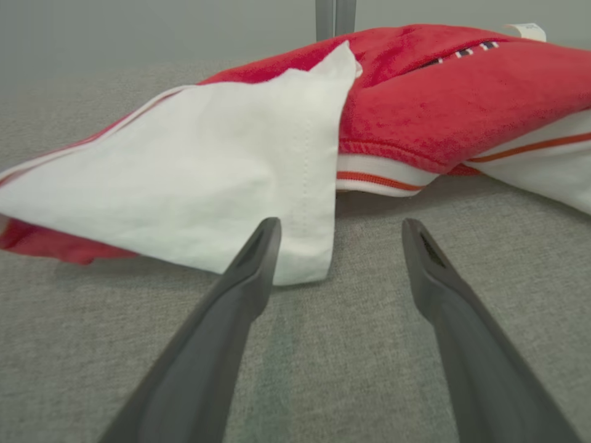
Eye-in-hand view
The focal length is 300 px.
I'd like to know the distance between the spot at pixel 164,135 and the spot at pixel 373,83. I need it in mm. Answer in a sentence.
Answer: The distance is about 118mm.
Tell me the distance between the camera and the spot at pixel 506,221. I need it in mm. Tell me briefly.
Answer: 140mm.
Give the depth of the spot at pixel 530,54 relative to the camera. I need it in mm. Tell me briefly.
Answer: About 107mm.
Find the depth of the spot at pixel 585,343. I need it in mm. Tell me briefly.
Answer: Estimated at 105mm.
camera to the spot at pixel 532,186 distance pls
I need it in mm. Tell me briefly.
Answer: About 140mm.
Estimate depth: the spot at pixel 180,161. I need it in mm. Answer in a sentence.
Answer: The camera is 121mm from the spot at pixel 180,161.
